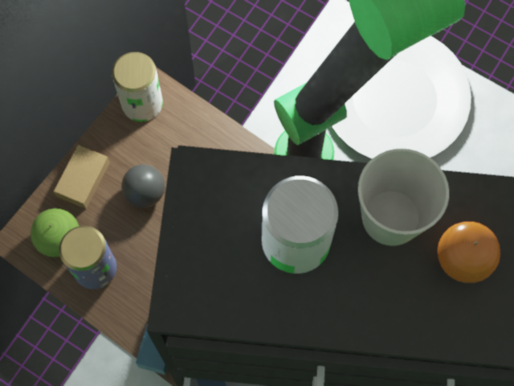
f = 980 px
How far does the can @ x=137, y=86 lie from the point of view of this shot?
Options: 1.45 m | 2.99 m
1.45 m
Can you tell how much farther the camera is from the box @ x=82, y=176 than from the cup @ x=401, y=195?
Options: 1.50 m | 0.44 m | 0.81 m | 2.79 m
0.44 m
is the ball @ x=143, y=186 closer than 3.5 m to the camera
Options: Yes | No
Yes
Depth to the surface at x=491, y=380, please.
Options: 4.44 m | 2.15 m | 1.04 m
1.04 m
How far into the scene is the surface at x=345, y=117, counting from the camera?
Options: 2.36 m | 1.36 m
1.36 m
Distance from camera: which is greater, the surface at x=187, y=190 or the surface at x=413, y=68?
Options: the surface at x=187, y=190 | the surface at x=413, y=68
the surface at x=413, y=68
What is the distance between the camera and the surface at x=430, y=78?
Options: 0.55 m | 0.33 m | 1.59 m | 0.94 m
1.59 m
